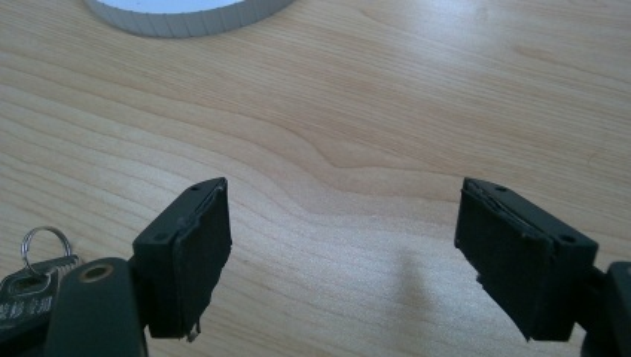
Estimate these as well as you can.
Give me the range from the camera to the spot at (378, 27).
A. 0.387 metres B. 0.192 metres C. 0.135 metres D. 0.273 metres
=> B. 0.192 metres
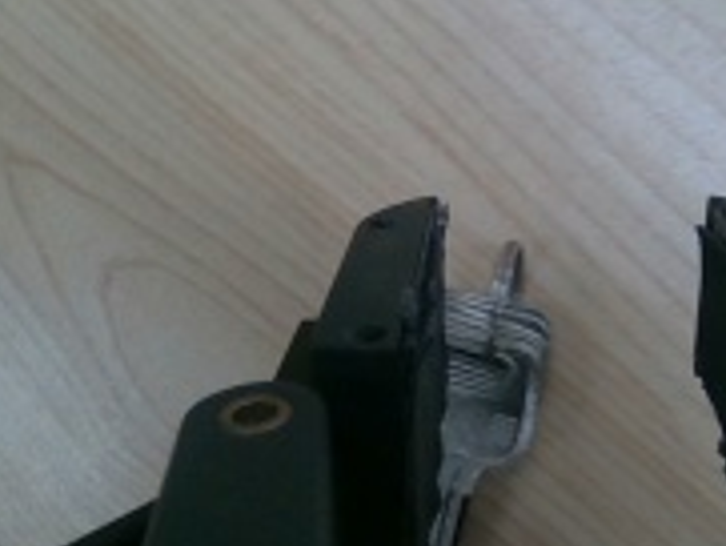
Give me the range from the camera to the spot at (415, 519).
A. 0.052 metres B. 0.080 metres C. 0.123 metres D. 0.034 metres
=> B. 0.080 metres
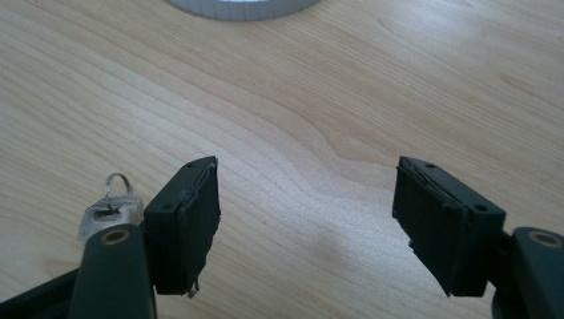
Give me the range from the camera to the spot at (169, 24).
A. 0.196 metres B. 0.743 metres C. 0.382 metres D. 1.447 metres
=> A. 0.196 metres
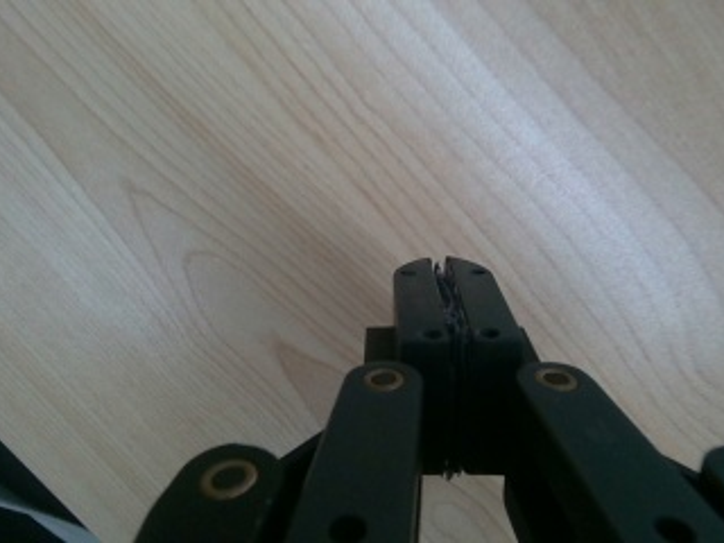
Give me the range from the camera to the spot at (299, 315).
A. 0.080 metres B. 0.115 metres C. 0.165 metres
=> C. 0.165 metres
